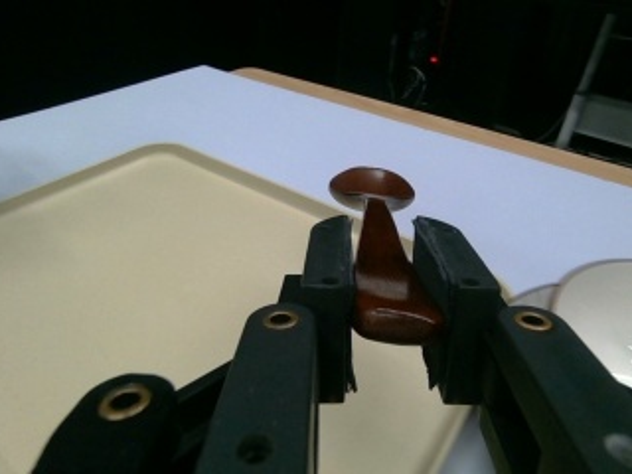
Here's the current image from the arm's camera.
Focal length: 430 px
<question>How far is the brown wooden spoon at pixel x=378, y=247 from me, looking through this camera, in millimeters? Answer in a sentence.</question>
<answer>The range from the camera to the brown wooden spoon at pixel x=378, y=247 is 115 millimeters.</answer>
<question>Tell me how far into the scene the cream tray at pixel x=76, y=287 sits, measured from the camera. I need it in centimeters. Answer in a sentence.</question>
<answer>In camera coordinates, the cream tray at pixel x=76, y=287 has a depth of 29.7 centimeters.</answer>
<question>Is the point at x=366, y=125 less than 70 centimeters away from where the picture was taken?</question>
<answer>Yes.</answer>
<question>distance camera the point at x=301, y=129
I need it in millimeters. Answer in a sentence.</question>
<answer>The point at x=301, y=129 appears at a camera distance of 506 millimeters.</answer>
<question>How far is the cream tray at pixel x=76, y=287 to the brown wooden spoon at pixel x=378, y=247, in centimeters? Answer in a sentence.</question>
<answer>The brown wooden spoon at pixel x=378, y=247 lies at a distance from the cream tray at pixel x=76, y=287 of about 25.6 centimeters.</answer>
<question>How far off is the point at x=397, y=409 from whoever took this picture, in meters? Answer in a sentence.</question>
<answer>The point at x=397, y=409 lies at roughly 0.217 meters from the camera.</answer>
